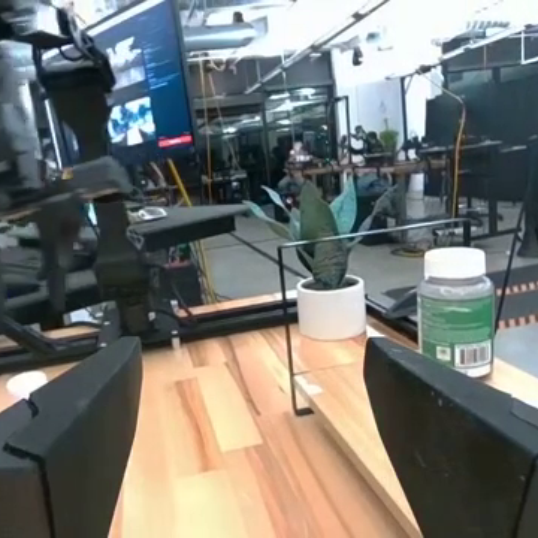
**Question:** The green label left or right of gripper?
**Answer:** right

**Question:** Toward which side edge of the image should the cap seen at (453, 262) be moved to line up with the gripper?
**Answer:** left

